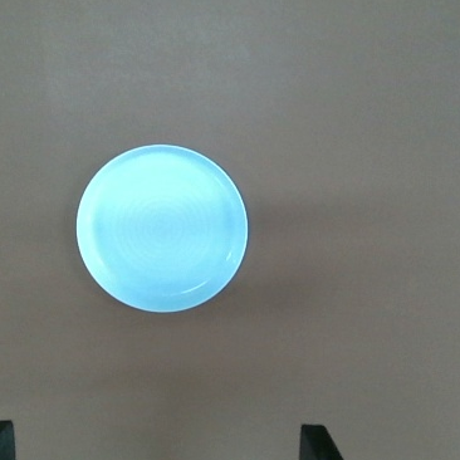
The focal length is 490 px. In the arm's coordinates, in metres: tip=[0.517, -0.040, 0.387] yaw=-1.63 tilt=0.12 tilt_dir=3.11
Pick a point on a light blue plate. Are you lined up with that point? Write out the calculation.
Light blue plate: pixel (161, 218)
Where the gripper would land: (179, 229)
Offset right in the image: about -0.019 m
Offset up in the image: about 0.013 m
Image right, in the arm's axes = (cos(yaw), sin(yaw)) = (cos(-1.63), sin(-1.63)) = (-0.059, -0.998)
Image up, in the arm's axes = (-sin(yaw), cos(yaw)) = (0.998, -0.059)
Move = offset right * image right + offset up * image up = -0.019 * (-0.059, -0.998) + 0.013 * (0.998, -0.059) = (0.014, 0.018) m
New position = tip + move = (0.517, -0.040) + (0.014, 0.018) = (0.531, -0.022) m
Distance to move = sqrt(0.014^2 + 0.018^2) = 0.023 m
Lined up (within 0.02 m)? 0.023 >= 0.02, so no
